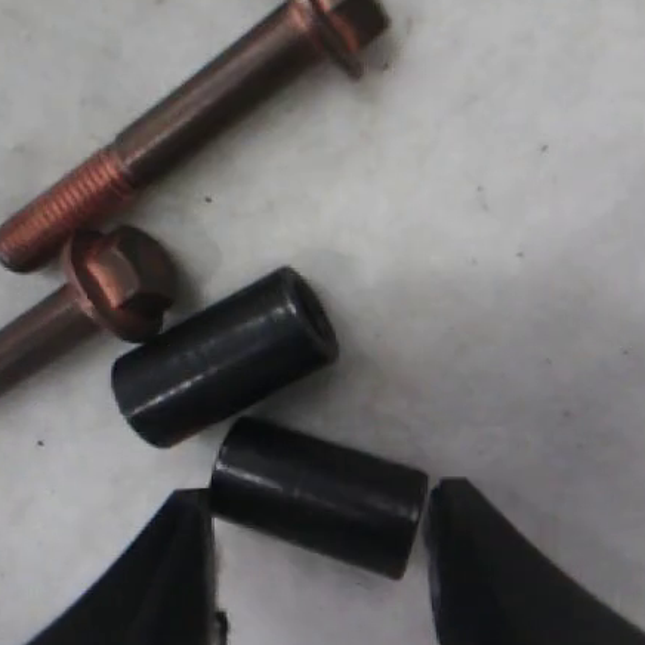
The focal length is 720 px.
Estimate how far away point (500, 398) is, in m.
0.126
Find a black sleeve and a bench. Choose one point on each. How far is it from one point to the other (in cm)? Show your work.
Black sleeve: pixel (315, 496), depth ≈ 11.8 cm
Bench: pixel (608, 213), depth ≈ 11.7 cm
Difference across the image ≈ 6.5 cm
Depth difference = 11.8 - 11.7 = 0.1 cm
Straight-line distance = sqrt(difference across the image^2 + depth difference^2) = sqrt(6.5^2 + 0.1^2) = 6.5 cm
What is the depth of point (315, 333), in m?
0.115
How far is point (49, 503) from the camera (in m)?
0.139
